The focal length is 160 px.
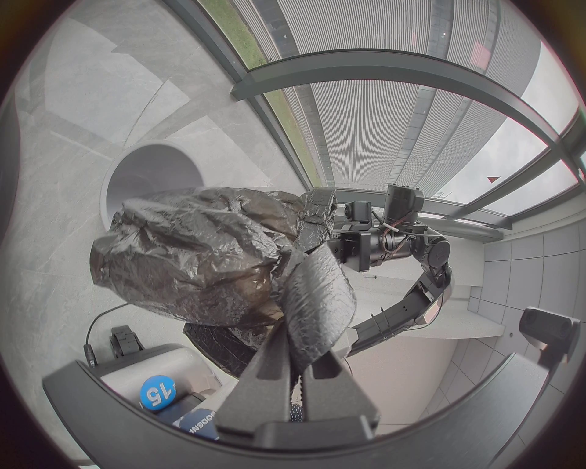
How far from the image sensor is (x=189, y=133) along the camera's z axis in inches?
17.04

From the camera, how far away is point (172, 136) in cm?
38.4
